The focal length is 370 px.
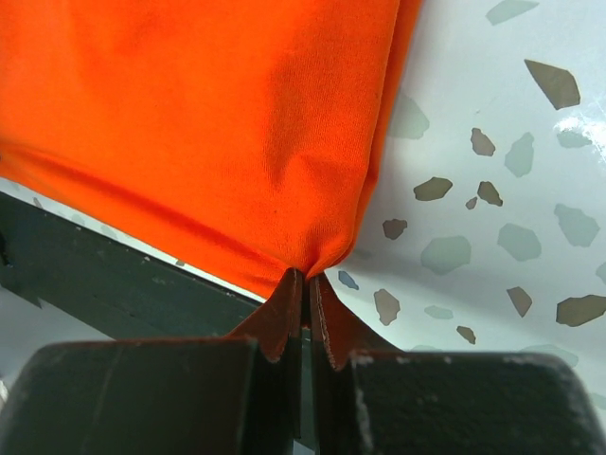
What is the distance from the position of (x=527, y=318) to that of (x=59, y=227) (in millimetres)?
305

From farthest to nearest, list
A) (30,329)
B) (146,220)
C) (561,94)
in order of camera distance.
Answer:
(30,329) → (146,220) → (561,94)

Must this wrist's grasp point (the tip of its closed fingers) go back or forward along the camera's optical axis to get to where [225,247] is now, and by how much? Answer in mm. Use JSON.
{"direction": "forward", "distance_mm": 20}

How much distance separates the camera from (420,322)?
0.547ft

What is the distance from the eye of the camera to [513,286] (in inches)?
5.44

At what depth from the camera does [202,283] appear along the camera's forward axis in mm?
227

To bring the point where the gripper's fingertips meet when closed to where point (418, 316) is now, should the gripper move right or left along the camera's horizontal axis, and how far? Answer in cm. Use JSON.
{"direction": "right", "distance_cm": 5.0}

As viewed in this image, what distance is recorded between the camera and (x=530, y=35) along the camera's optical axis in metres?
0.101

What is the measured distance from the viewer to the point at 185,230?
6.94 inches

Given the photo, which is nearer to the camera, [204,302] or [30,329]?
[204,302]

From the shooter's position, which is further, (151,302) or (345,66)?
(151,302)

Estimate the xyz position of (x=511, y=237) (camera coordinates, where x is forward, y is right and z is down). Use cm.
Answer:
(13.0, 7.1, 0.1)

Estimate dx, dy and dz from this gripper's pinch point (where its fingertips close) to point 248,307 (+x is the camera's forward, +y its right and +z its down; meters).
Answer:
(0.067, -0.035, 0.025)

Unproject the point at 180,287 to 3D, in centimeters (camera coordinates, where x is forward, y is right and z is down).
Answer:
(23.8, -8.4, 3.5)

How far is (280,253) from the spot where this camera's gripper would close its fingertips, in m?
0.015

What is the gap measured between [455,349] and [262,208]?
105mm

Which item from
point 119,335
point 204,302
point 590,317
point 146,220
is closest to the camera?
point 590,317

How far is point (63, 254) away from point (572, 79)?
13.06 inches

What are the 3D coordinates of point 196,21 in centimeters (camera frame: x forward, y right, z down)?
(13.6, -4.2, -7.8)

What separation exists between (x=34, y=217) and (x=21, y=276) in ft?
0.330

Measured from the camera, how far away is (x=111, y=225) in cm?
20.4

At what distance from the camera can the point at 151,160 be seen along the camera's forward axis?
16.8cm

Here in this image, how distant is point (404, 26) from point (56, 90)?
0.536ft

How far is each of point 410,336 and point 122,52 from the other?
0.176m

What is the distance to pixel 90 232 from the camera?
0.850 feet

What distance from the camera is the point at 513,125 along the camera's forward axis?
113 millimetres

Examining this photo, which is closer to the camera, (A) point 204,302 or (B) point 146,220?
(B) point 146,220
